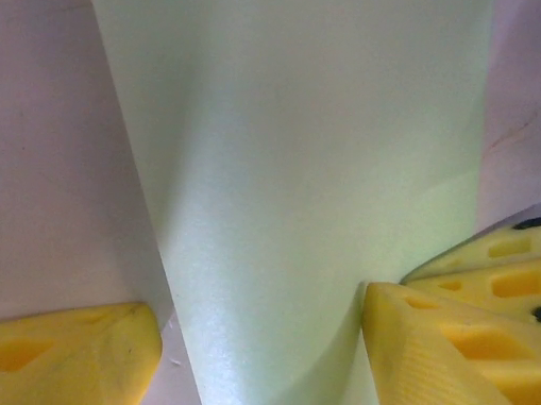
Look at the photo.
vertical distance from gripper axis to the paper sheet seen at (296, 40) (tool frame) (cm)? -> 5.7 centimeters up.
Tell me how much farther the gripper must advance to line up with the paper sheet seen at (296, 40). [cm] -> 0.8 centimeters.
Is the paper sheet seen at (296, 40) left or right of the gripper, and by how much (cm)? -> 1.0 centimeters right.
